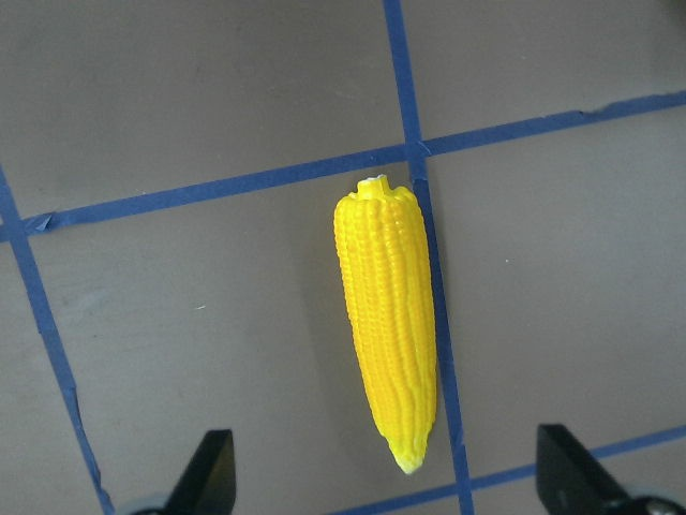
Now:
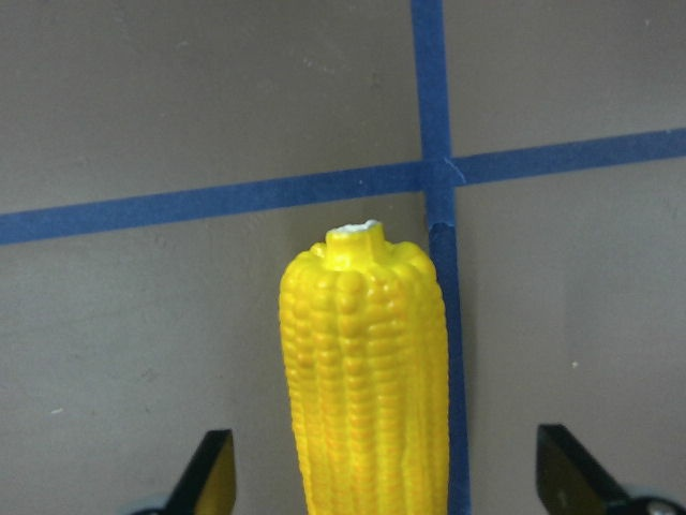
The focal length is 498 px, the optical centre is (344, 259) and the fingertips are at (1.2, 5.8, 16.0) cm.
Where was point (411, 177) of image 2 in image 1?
[400, 153]
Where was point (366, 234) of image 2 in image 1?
[379, 181]
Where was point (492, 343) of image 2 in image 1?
[455, 249]
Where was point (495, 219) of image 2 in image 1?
[450, 174]
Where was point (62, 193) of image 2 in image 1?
[206, 175]
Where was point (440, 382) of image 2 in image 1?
[424, 259]
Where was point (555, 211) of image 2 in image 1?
[484, 168]
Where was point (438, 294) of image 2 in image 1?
[419, 211]
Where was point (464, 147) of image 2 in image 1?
[428, 134]
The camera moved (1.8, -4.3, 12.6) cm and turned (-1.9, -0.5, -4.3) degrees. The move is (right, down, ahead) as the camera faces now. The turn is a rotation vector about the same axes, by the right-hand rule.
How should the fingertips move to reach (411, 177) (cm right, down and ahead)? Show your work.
In image 1: (400, 153)
Lens distortion: small
With the camera's turn undone = (400, 153) rotated by (1.9, 0.5, 4.3) degrees = (413, 140)
Shift in y = 140 - 177 = -37 px
Pixels from centre = 140 - 259 = -119 px
Depth = (focal length * move down - pixels from centre * move ahead) / shift = (498 * (-4.3) - (-119) * 12.6) / (-37) = (-2141.4 - (-1499.4)) / (-37) = -642 / (-37) = 17.4 cm
Right of the camera = (x - centre x) * depth / focal length = (411 - 344) * 17.4 / 498 = 2.3 cm
Down from the camera = (y - centre y) * depth / focal length = (177 - 259) * 17.4 / 498 = -2.9 cm
From the fingertips = (right, down, depth) - fingertips = (2.3, -2.9, 17.4) - (1.2, 5.8, 16.0) = (1.1, -8.7, 1.4) cm
Between the fingers? no
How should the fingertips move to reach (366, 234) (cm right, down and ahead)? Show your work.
In image 1: (379, 181)
Lens distortion: small
With the camera's turn undone = (379, 181) rotated by (1.9, 0.5, 4.3) degrees = (390, 167)
Shift in y = 167 - 234 = -67 px
Pixels from centre = 167 - 259 = -92 px
Depth = (focal length * move down - pixels from centre * move ahead) / shift = (498 * (-4.3) - (-92) * 12.6) / (-67) = (-2141.4 - (-1159.2)) / (-67) = -982.2 / (-67) = 14.7 cm
Right of the camera = (x - centre x) * depth / focal length = (366 - 344) * 14.7 / 498 = 0.6 cm
Down from the camera = (y - centre y) * depth / focal length = (234 - 259) * 14.7 / 498 = -0.7 cm
From the fingertips = (right, down, depth) - fingertips = (0.6, -0.7, 14.7) - (1.2, 5.8, 16.0) = (-0.6, -6.5, -1.3) cm
Between the fingers? no
